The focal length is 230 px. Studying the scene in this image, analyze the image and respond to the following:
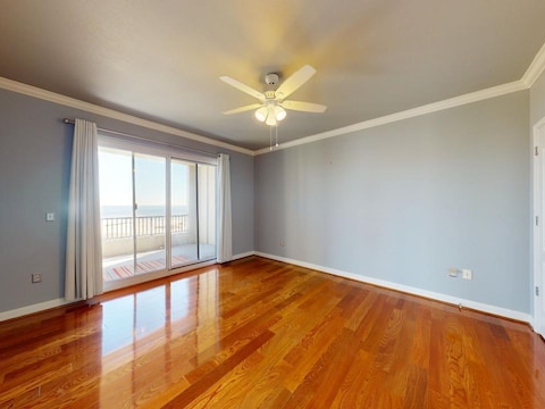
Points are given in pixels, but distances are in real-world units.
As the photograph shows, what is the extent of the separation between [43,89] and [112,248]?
9.29ft

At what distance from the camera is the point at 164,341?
2.07 metres

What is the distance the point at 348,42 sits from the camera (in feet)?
6.17

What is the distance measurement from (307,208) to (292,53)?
2903 mm

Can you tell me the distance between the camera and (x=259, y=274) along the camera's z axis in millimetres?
4047

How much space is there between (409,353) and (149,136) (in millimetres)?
4177

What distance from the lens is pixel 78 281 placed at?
272cm

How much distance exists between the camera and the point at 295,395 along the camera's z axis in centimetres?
155

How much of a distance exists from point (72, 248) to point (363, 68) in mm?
3811

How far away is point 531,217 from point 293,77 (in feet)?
9.26

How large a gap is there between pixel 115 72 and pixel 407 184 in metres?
3.76

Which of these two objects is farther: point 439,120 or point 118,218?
point 118,218

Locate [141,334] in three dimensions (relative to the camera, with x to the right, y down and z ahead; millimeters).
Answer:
(-1287, 1269, 2168)

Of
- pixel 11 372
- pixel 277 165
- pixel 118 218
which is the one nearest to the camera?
pixel 11 372

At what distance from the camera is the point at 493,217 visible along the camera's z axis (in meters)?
2.76

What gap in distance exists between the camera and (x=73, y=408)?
136 cm

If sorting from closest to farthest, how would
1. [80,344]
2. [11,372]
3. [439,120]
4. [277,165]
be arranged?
[11,372], [80,344], [439,120], [277,165]

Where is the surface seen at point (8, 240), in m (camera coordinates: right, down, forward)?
(-2.84, 0.38, 2.30)

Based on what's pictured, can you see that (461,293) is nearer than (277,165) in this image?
Yes

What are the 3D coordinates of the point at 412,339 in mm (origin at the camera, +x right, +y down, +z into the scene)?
(1311, 1270, 2246)

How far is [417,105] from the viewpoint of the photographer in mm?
3091

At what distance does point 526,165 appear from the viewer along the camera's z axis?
257cm

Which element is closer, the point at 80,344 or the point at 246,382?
the point at 246,382
